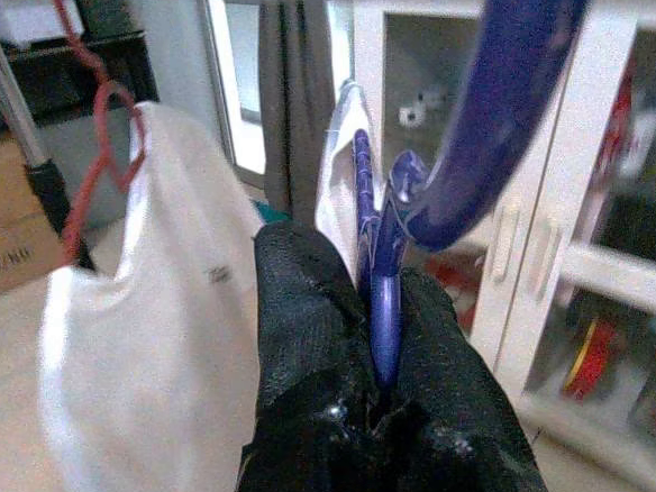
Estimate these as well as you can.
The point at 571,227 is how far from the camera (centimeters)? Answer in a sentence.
I'd say 67.8 cm.
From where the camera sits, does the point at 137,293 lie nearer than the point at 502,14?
no
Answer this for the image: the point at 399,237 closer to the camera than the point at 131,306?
yes
